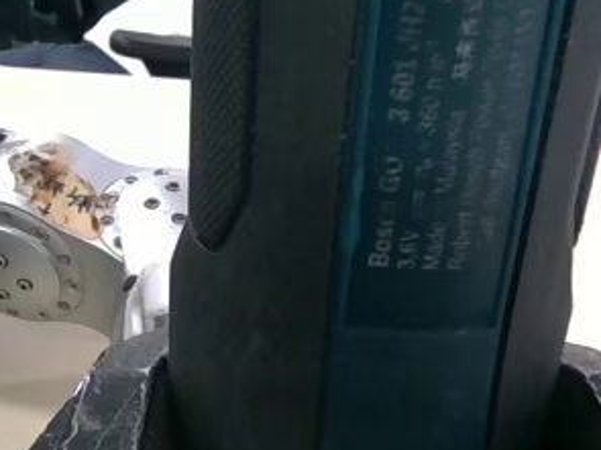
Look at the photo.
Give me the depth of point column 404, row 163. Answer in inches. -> about 2 in
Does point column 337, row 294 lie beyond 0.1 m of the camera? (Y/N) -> N
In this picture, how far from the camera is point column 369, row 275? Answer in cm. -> about 6 cm
